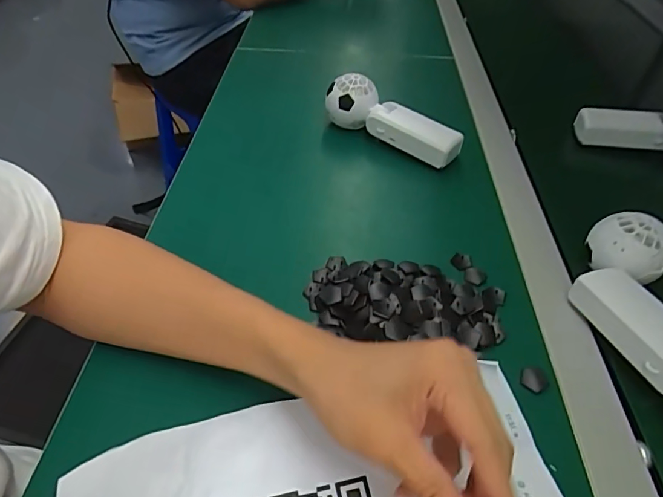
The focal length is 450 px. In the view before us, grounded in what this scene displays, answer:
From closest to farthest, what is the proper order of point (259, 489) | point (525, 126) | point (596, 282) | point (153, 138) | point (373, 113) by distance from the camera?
point (259, 489) → point (596, 282) → point (373, 113) → point (525, 126) → point (153, 138)

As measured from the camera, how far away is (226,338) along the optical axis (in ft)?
0.952

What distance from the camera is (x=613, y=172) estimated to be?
56.4 cm

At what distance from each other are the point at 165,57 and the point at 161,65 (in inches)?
0.93

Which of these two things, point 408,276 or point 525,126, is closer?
point 408,276

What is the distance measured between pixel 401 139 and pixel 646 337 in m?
0.305

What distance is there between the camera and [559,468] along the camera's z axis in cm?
29.0

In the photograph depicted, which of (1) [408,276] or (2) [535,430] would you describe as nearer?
(2) [535,430]

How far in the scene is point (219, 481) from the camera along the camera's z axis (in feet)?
0.897

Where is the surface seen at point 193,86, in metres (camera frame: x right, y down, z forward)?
(-0.323, -0.379, 1.060)

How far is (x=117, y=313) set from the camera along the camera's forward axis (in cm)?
31.9

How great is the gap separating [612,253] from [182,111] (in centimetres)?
107.7

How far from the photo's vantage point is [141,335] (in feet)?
1.042

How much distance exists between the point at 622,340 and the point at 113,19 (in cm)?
119.2

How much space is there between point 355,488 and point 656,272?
0.978 ft

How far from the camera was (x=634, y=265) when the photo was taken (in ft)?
1.220

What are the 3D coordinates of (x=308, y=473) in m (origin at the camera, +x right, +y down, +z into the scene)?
(-0.014, 0.139, 0.281)

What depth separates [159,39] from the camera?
1.044 m

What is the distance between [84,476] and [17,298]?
12.0cm

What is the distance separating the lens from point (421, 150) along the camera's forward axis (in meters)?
0.501

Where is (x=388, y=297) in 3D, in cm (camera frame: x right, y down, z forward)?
(4.6, 4.0, 36.9)

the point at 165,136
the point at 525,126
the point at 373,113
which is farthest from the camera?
the point at 165,136

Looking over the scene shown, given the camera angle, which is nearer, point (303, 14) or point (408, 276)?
point (408, 276)
